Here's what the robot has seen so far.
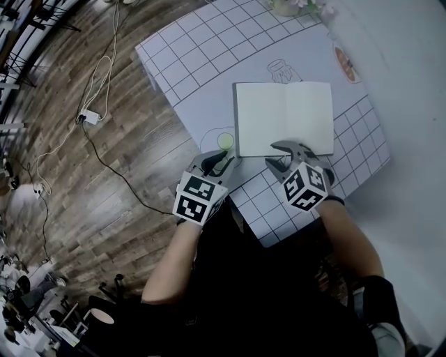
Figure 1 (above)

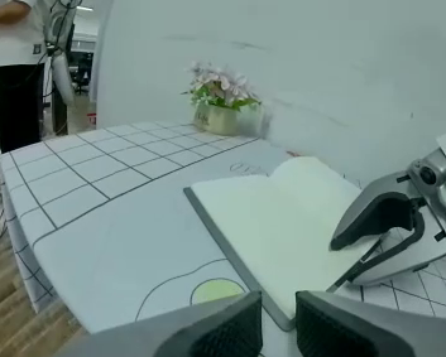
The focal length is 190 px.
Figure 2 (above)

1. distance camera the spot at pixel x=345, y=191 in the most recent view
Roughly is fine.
0.28 m
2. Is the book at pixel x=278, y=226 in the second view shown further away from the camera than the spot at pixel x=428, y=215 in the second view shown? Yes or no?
yes
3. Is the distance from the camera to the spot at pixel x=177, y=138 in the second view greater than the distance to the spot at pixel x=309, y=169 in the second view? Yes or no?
yes
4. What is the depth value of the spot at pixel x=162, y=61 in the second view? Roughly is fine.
0.81 m
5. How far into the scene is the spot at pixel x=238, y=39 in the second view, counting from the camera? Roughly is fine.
0.61 m
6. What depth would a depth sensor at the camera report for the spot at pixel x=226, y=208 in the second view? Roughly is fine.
0.25 m
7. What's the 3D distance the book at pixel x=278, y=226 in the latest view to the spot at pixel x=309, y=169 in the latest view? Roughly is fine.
0.16 m
